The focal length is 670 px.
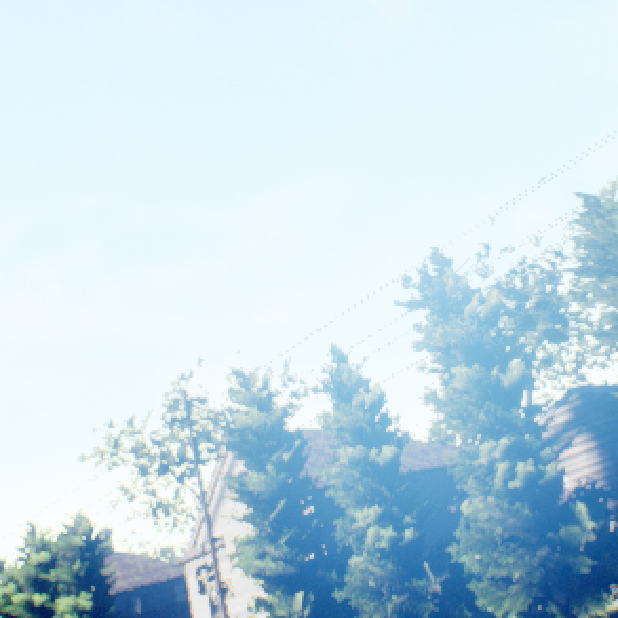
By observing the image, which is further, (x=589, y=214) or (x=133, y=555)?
(x=133, y=555)

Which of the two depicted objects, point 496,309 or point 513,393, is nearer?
point 513,393

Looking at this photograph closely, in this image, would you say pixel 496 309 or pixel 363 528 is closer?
pixel 496 309

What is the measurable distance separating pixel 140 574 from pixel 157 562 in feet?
10.6

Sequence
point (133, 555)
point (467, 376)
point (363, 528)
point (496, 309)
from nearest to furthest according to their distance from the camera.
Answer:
1. point (467, 376)
2. point (496, 309)
3. point (363, 528)
4. point (133, 555)

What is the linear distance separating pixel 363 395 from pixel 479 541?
265 inches

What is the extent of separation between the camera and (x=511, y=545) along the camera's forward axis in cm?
1921

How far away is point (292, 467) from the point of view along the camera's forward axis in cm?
2796

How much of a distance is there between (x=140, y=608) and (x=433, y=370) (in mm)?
67914

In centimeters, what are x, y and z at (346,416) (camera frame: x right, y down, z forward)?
(144, 377, 2367)

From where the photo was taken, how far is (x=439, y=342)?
20728mm

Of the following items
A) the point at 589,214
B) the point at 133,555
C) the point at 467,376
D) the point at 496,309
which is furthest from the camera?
the point at 133,555

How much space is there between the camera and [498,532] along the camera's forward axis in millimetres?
19166

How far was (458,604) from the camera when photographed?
822 inches

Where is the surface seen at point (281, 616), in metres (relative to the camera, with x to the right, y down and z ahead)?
(-0.83, 11.03, 24.87)

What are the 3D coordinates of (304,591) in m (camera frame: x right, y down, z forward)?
(-0.01, 10.80, 26.39)

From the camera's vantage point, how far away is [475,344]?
2014 centimetres

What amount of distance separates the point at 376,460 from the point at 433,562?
3.80m

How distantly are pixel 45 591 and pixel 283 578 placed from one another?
23.9 meters

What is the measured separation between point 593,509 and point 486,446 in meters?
3.23

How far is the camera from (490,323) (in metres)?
19.4

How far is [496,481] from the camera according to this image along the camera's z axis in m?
18.9

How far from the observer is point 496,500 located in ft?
60.6
